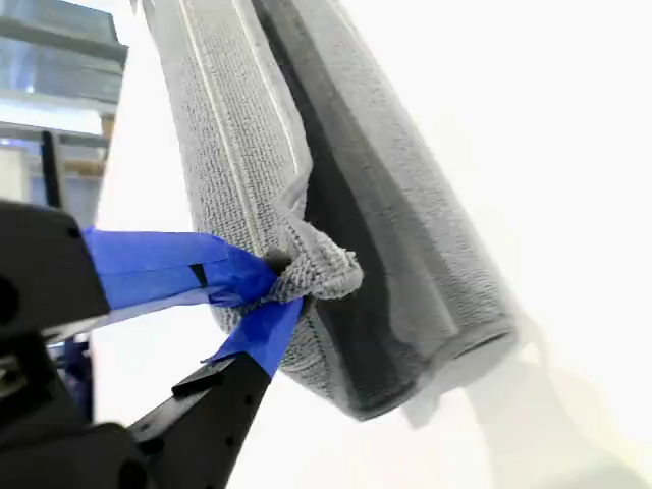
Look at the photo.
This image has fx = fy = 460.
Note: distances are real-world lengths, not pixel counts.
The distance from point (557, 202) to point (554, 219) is 6 mm.
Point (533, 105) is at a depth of 159 mm.
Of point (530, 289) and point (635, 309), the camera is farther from point (530, 289).
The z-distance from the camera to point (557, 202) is 152 mm.
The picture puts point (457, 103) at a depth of 182 mm.
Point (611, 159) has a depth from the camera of 140 mm.
